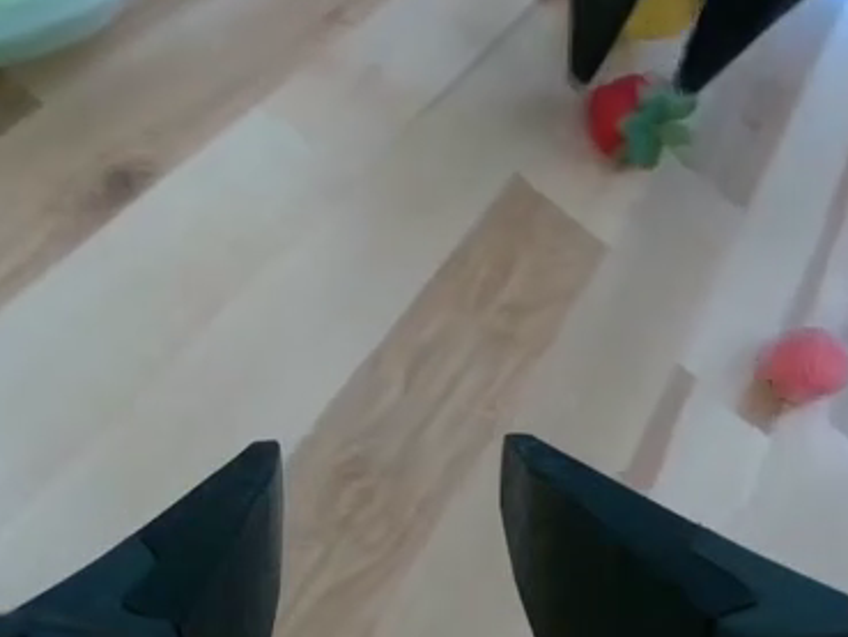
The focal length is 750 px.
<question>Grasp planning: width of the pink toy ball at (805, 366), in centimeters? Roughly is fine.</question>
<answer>Just about 3 cm.</answer>
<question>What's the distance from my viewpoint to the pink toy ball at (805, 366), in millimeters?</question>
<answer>It's 273 mm away.</answer>
